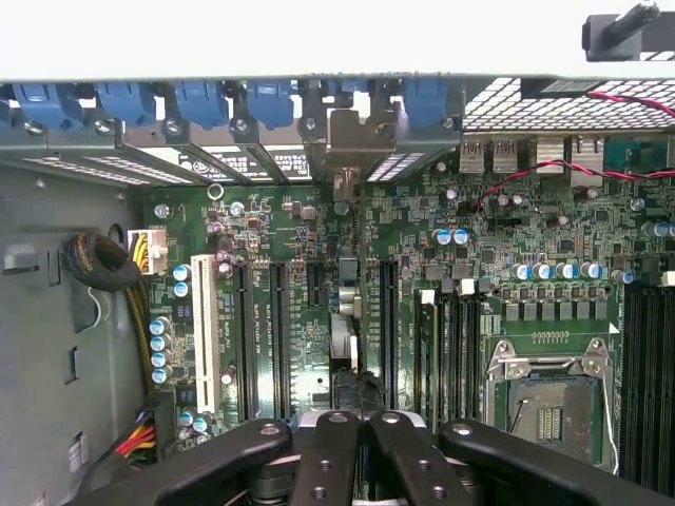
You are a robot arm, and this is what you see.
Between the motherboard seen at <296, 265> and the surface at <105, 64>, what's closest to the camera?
The surface at <105, 64>.
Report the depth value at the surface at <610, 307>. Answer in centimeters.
24.1 cm.
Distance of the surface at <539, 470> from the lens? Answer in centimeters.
8.4 cm.
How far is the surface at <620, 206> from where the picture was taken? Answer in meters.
0.237 m.
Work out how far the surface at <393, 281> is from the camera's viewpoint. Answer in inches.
9.0 in.
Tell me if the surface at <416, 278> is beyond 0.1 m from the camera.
Yes.
